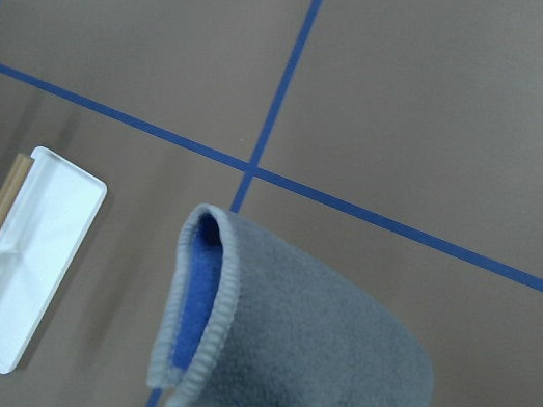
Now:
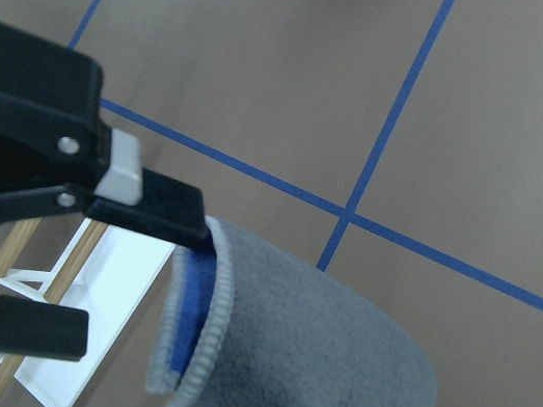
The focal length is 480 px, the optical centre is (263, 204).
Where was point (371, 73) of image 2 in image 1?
[268, 27]
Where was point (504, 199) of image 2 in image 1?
[391, 143]
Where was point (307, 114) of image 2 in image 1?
[210, 73]
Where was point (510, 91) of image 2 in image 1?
[397, 36]
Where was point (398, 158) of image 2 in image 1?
[295, 110]
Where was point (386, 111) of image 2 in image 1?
[283, 65]
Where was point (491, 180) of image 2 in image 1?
[380, 125]
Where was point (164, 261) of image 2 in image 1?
[88, 225]
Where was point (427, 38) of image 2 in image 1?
out of view
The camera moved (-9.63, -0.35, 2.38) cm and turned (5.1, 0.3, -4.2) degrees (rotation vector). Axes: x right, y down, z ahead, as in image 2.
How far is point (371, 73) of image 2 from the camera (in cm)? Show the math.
Match in image 1: (268, 27)
Lens distortion: small
With the camera's turn undone = (268, 27) rotated by (-5.1, -0.3, 4.2) degrees = (276, 75)
Disparity in x = 276 − 371 = -95 px
Pixels from centre = 276 − 263 = 13 px
Depth = (focal length × move right − pixels from centre × move ahead) ÷ disparity = (480 × (-9.63) − 13 × 2.38) ÷ (-95) = (-4622.4 − 30.94) ÷ (-95) = -4653.34 ÷ (-95) = 49.0 cm
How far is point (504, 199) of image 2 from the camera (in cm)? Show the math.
Match in image 1: (391, 143)
Lens distortion: small
With the camera's turn undone = (391, 143) rotated by (-5.1, -0.3, 4.2) degrees = (390, 195)
Disparity in x = 390 − 504 = -114 px
Pixels from centre = 390 − 263 = 127 px
Depth = (focal length × move right − pixels from centre × move ahead) ÷ disparity = (480 × (-9.63) − 127 × 2.38) ÷ (-114) = (-4622.4 − 302.26) ÷ (-114) = -4924.66 ÷ (-114) = 43.2 cm
